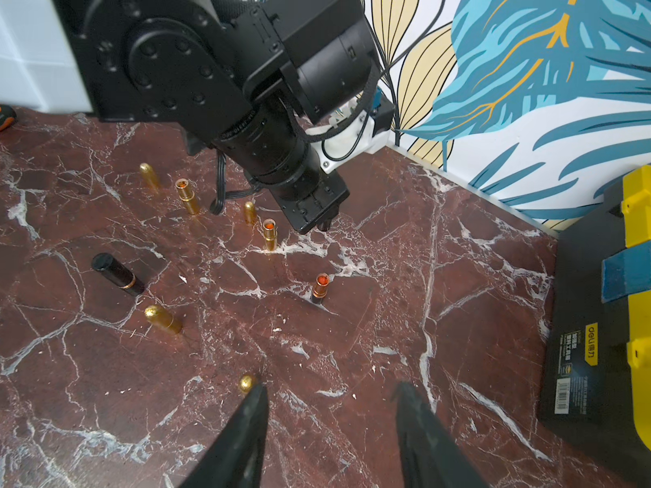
Q1. I wonder if point (293, 462) is further away from the camera than point (606, 232).
A. No
B. Yes
A1. A

Q2. How far would I have to move to get from point (490, 428) to point (442, 226) in a straight line?
A. 28.2 cm
B. 13.9 cm
A2. A

Q3. Is point (442, 226) in excess of 70 cm from the lens?
A. Yes
B. No
A3. B

Q4. What's the depth of point (120, 201) in this frame?
A. 11.7 cm
B. 22.1 cm
C. 41.6 cm
A4. C

